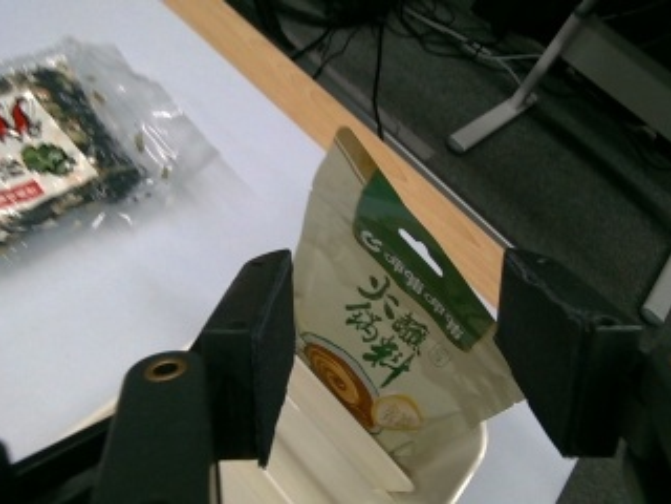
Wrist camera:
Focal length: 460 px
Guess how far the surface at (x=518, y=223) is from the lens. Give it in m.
1.36m
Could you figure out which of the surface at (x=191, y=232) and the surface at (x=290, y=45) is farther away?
The surface at (x=290, y=45)
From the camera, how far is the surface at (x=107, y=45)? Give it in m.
0.41m
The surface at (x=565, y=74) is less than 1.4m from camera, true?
No
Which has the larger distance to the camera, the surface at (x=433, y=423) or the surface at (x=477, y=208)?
The surface at (x=477, y=208)
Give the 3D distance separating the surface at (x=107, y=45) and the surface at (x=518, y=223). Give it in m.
1.22m
